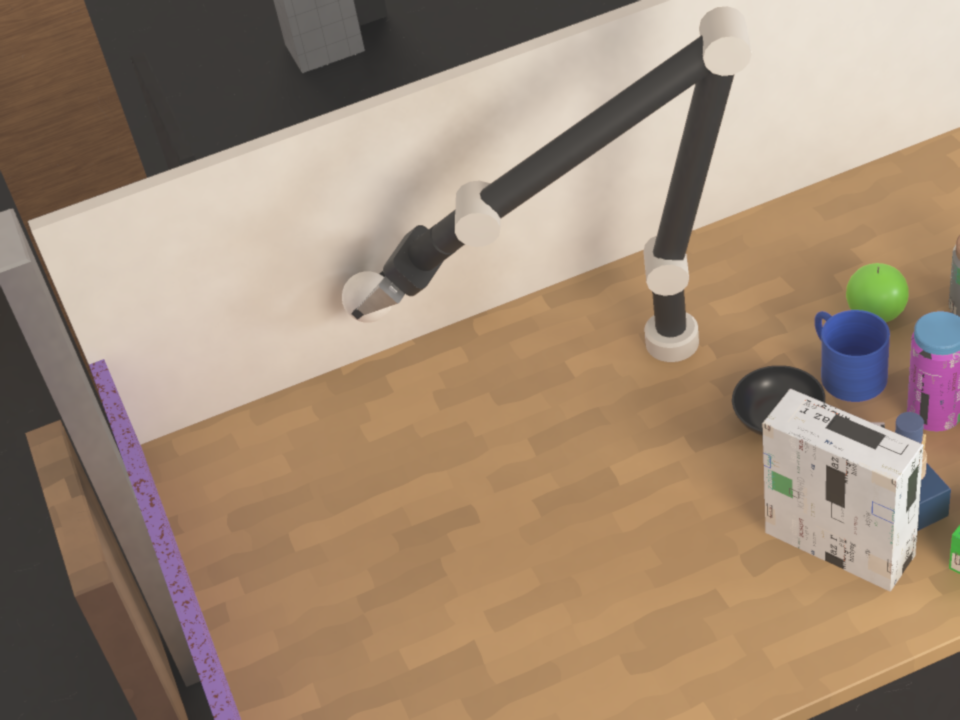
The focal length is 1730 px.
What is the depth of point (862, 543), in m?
1.974
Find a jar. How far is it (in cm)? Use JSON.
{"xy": [935, 371], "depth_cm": 207.4}
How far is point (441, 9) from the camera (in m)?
4.456
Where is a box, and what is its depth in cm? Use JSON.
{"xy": [841, 488], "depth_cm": 193.0}
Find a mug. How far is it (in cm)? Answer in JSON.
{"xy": [853, 354], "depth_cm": 226.0}
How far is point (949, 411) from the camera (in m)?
2.125
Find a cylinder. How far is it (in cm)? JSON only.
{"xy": [910, 426], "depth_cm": 199.0}
